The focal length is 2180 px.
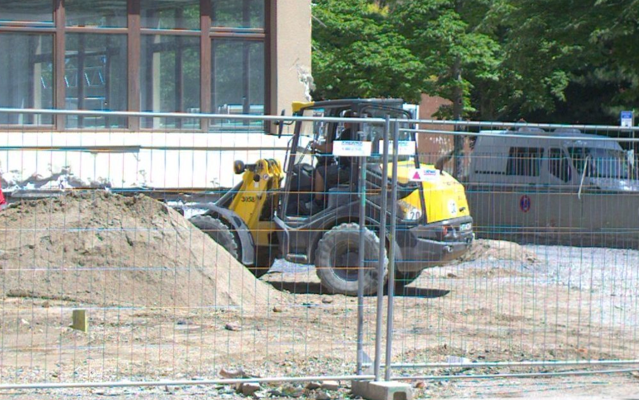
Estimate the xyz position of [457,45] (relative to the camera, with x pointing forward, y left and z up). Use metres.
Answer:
(55.24, -3.51, 3.88)

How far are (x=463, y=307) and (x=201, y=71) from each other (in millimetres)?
16773

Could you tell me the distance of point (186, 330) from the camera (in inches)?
824

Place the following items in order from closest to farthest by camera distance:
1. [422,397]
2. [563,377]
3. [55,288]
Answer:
1. [422,397]
2. [563,377]
3. [55,288]

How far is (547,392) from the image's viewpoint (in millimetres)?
16422

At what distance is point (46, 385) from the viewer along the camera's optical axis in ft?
52.8

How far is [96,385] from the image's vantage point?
16168 millimetres

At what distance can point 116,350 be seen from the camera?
62.8 ft

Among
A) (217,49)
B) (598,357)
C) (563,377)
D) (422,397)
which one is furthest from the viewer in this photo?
(217,49)

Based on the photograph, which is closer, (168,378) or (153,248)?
(168,378)

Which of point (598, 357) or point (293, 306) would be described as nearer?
point (598, 357)

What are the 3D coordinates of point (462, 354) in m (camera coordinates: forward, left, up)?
(18.78, -1.23, -1.32)

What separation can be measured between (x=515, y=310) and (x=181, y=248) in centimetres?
399

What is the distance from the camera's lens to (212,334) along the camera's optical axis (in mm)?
20698

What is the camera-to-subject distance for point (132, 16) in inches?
1739

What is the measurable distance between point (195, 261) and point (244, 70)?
12099 millimetres

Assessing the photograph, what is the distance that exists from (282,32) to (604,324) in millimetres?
14441

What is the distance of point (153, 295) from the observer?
24.5 meters

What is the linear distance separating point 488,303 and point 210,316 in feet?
16.1

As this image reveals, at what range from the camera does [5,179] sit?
93.5ft

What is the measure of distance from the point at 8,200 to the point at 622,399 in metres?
14.2

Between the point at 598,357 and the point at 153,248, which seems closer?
the point at 598,357

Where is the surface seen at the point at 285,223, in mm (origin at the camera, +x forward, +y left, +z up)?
(28118, 437, -295)
